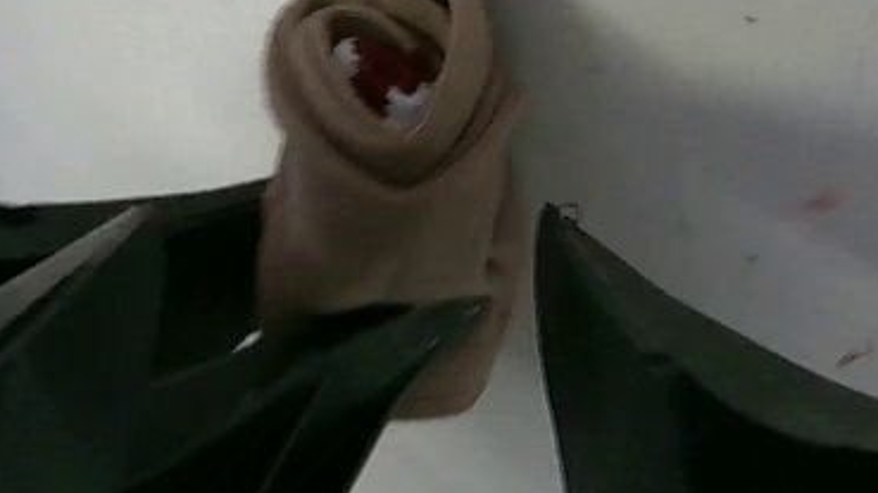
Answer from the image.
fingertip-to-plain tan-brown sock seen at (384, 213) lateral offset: right 6 millimetres
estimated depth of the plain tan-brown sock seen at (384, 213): 153 millimetres
